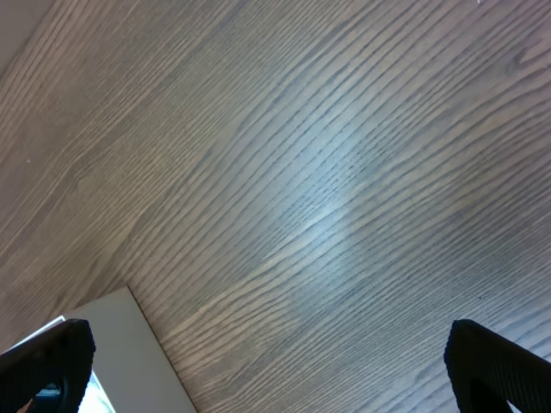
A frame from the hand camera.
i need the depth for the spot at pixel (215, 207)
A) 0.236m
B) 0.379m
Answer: B)
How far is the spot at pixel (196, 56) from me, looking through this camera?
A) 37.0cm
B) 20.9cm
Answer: A)
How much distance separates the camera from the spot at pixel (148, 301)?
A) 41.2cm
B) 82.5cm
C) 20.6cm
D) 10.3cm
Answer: A)
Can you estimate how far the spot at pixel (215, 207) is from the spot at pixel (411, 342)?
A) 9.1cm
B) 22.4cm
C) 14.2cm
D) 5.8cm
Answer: B)
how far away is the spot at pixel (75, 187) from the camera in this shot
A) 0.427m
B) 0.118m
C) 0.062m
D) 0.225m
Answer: A)
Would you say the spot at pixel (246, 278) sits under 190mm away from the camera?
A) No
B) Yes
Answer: A)
